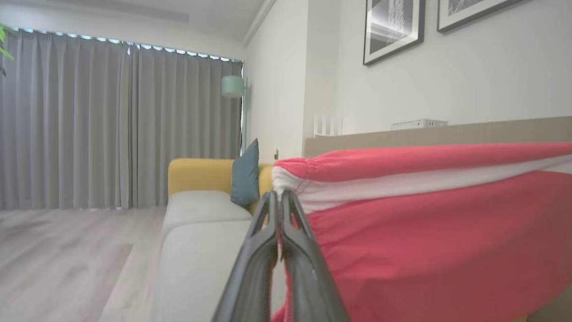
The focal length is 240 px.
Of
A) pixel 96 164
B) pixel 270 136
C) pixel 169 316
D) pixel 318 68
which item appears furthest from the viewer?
pixel 96 164

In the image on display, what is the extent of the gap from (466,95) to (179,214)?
1.647m

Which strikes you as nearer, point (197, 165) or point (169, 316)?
point (169, 316)

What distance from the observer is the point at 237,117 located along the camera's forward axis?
3588 mm

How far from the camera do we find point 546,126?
613 millimetres

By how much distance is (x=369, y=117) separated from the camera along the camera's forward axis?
5.190 feet

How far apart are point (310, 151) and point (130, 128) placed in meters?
2.533

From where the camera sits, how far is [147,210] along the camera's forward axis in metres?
2.908

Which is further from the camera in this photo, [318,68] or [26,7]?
[26,7]

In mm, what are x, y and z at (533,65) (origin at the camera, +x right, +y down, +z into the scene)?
(855, -332, 840)

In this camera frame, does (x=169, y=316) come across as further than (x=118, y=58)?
No

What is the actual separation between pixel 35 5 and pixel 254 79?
2603 millimetres

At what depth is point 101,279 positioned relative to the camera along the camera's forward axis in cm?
129.0

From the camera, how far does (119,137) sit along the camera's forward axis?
295.2 cm

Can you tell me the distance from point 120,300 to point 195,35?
3263mm

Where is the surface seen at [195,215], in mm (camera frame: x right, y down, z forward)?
(-560, 336, 1475)

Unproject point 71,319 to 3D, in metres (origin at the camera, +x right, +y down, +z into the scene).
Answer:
(-0.950, 0.698, 0.953)

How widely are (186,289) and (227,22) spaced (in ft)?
10.588

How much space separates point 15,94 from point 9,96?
0.068 meters

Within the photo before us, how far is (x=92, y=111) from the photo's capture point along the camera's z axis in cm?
285.2

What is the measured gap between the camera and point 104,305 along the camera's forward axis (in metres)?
1.071

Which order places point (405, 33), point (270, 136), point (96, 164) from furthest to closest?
point (96, 164)
point (270, 136)
point (405, 33)

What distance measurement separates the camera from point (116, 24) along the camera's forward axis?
2929mm
